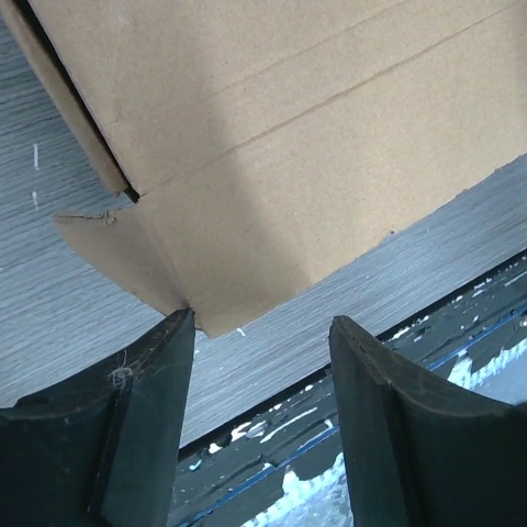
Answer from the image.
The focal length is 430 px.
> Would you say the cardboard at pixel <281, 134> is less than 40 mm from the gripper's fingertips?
nope
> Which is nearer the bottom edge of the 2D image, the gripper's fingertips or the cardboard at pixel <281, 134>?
the gripper's fingertips
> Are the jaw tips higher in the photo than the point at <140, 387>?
yep
